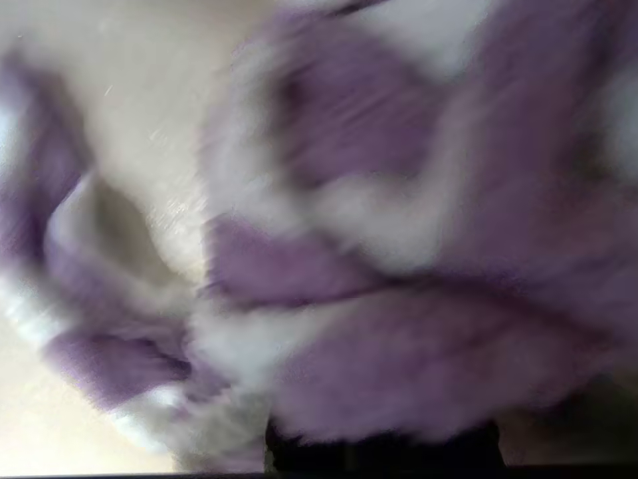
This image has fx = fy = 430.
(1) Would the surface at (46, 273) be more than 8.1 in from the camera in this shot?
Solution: No.
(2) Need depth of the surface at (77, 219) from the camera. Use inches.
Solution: 4.7 in.
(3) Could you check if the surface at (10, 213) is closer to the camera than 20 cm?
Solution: Yes.
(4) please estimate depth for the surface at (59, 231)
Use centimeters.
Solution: 11.8 cm.
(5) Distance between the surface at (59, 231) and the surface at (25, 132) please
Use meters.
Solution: 0.029 m.
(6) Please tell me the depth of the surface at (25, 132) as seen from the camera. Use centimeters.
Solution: 11.8 cm.
